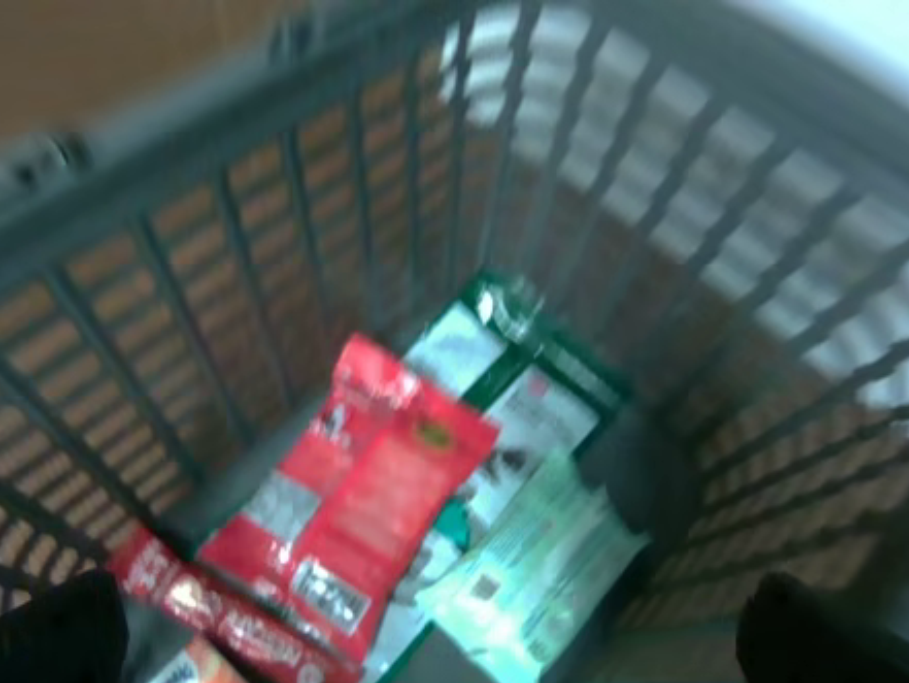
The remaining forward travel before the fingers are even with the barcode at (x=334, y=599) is 8.0in.
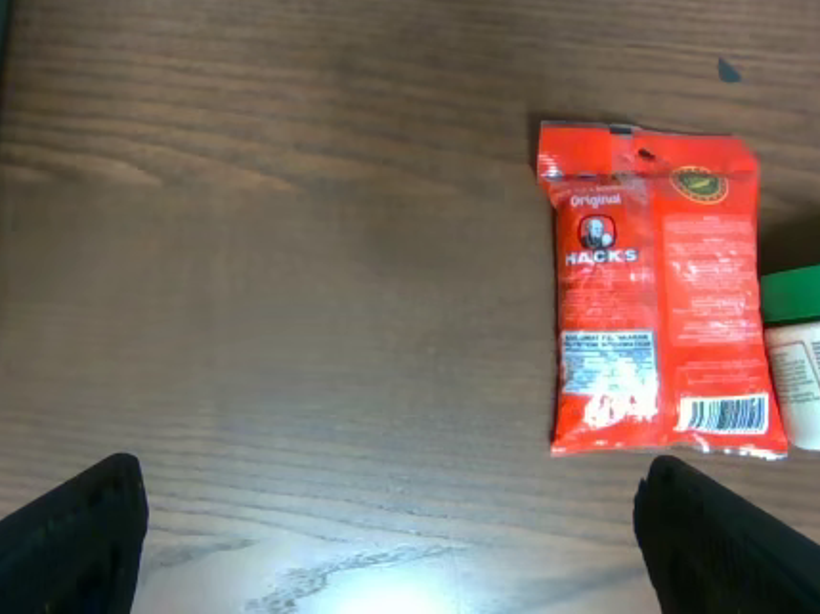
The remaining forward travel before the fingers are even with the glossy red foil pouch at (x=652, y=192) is 8.6in.
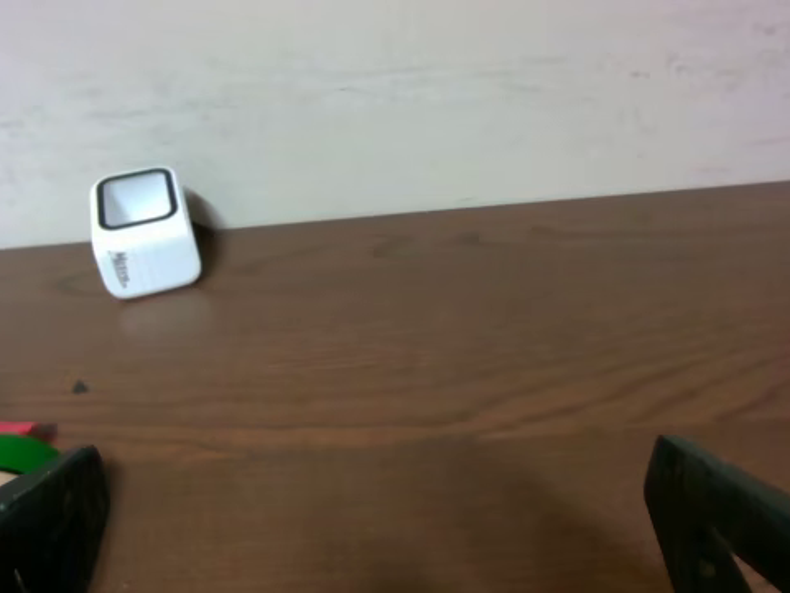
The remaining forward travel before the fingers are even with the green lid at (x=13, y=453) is 4.9in.
